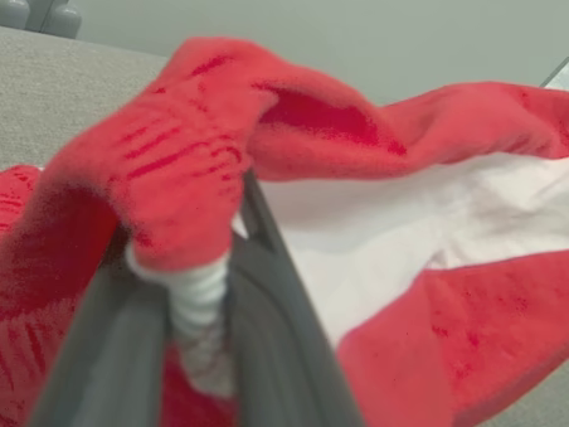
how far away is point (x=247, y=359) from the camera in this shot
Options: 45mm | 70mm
70mm
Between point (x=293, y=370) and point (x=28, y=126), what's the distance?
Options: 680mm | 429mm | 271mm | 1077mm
271mm
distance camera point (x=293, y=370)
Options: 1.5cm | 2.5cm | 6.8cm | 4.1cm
6.8cm
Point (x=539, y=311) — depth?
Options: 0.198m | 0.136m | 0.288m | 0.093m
0.198m
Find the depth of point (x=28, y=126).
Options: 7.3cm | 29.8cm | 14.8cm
29.8cm
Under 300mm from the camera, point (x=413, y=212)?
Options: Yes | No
Yes
